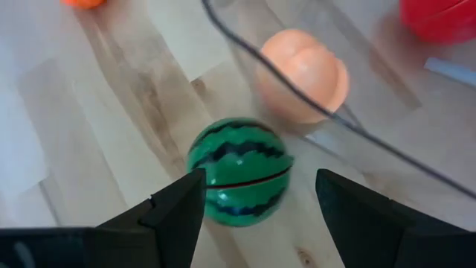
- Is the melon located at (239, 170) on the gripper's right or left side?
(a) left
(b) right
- a
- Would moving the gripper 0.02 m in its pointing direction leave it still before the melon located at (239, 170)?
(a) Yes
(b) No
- b
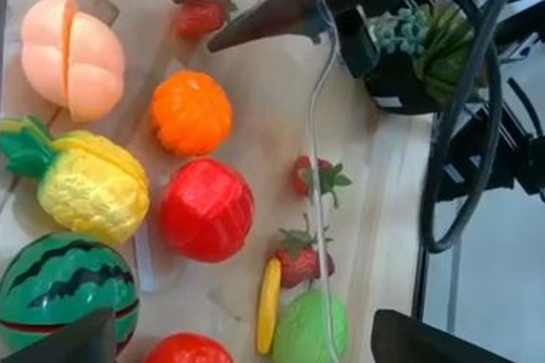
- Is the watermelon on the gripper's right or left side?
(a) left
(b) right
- a
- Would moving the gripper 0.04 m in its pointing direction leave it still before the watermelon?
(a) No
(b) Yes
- b
